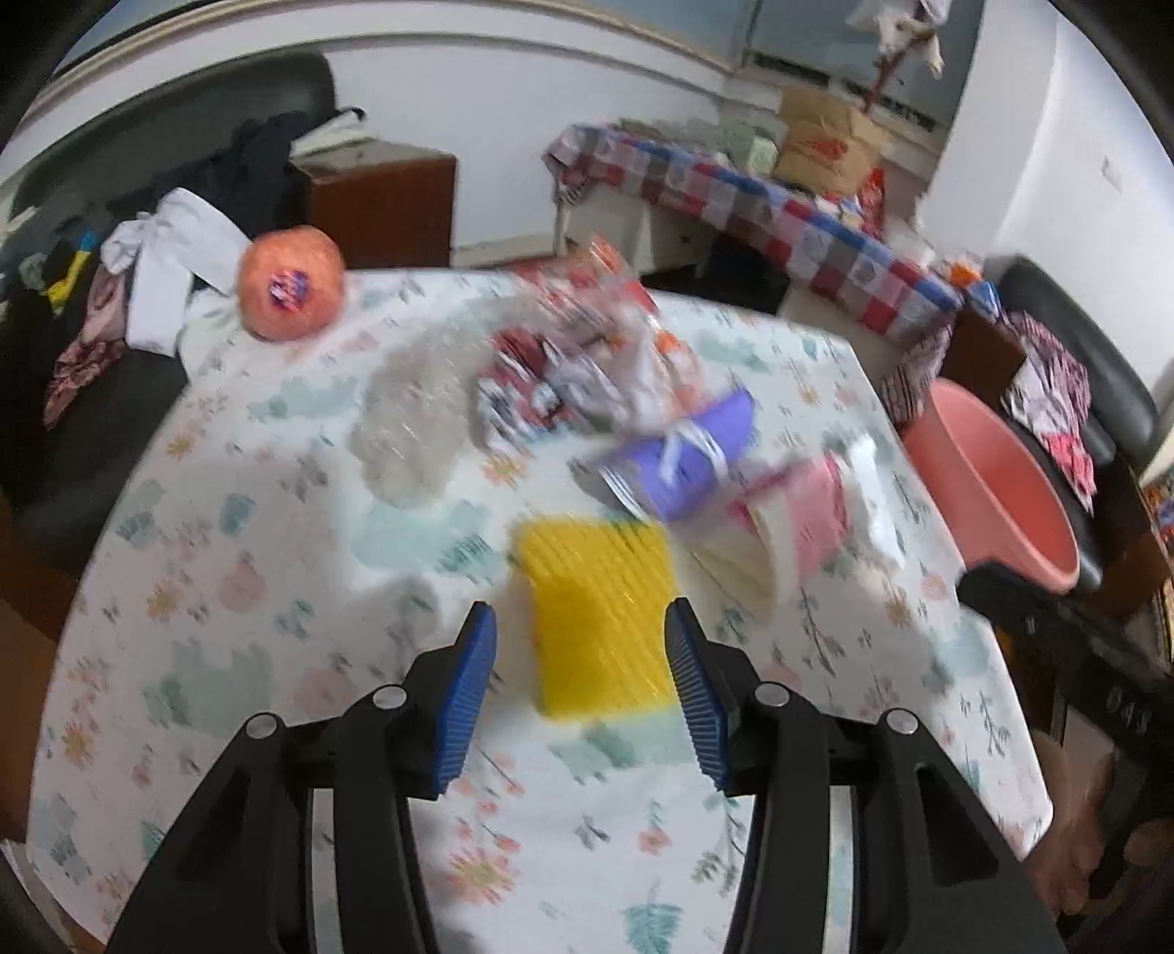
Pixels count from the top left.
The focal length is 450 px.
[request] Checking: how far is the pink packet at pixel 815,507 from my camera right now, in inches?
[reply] roughly 7.3 in
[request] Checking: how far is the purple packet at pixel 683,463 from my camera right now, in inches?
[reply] roughly 7.9 in
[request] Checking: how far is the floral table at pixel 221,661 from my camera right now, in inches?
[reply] roughly 4.9 in
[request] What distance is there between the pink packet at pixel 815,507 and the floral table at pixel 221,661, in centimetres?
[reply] roughly 25.8 cm
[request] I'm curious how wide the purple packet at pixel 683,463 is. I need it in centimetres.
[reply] roughly 3.9 cm
